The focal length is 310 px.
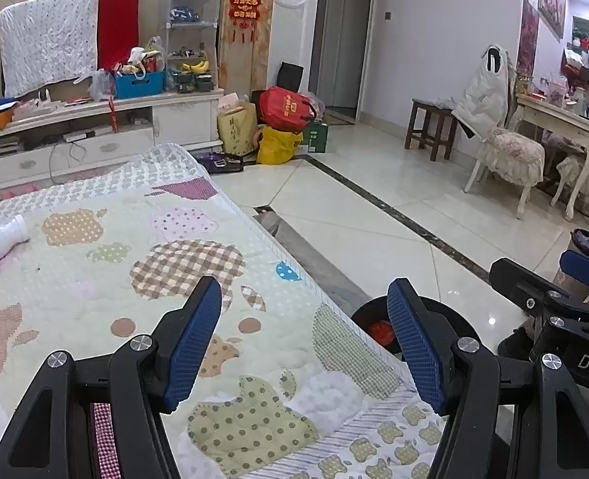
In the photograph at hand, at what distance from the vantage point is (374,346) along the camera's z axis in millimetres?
274

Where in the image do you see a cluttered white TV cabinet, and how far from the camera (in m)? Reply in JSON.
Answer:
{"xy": [83, 132], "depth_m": 1.416}

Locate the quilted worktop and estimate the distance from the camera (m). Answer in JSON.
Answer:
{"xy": [108, 282], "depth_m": 0.304}

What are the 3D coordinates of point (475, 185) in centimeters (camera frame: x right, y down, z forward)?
(140.0, -39.1, 207.6)

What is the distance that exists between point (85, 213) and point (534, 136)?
10.363ft

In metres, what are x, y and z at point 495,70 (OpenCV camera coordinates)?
(1.288, -1.047, 1.446)

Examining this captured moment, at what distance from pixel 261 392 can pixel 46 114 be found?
1.834 m

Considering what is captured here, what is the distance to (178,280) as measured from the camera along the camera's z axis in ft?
1.065

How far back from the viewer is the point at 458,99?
2.297m

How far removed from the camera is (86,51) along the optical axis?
1368mm

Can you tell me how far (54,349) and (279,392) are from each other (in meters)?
0.216

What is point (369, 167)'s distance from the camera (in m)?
2.156

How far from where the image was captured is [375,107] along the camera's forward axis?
128.27 inches

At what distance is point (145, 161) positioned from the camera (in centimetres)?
61.0

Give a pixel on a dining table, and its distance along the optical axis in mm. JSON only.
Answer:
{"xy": [559, 119], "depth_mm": 1576}

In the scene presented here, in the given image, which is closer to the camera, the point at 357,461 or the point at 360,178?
the point at 357,461

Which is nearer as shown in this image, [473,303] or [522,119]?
[473,303]

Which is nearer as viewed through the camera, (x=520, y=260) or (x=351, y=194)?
(x=520, y=260)

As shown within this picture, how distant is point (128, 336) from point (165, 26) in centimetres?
188.5

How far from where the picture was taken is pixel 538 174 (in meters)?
1.473
